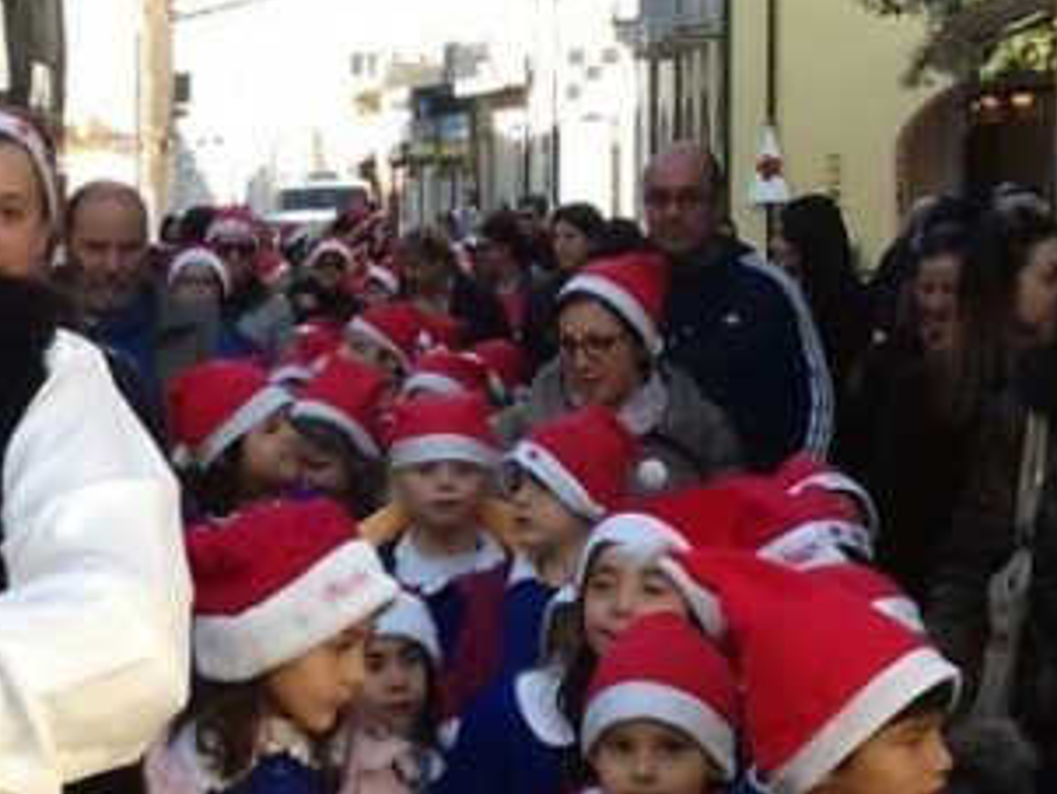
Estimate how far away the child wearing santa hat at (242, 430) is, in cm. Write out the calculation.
Endpoints: (223, 358), (223, 516)
Real span ≈ 33.5 cm
Span in the image = 516 − 358 = 158 px
Focal length ≈ 3960 px
Depth = focal length × real span / span in the image = 3960 × 33.5 / 158 = 839.6 cm
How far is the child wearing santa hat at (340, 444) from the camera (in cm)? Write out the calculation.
Endpoints: (344, 351), (335, 499)
Real span ≈ 34.0 cm
Span in the image = √((344 − 335)² + (499 − 351)²) = 148 px
Depth = focal length × real span / span in the image = 3960 × 34.0 / 148 = 909.7 cm
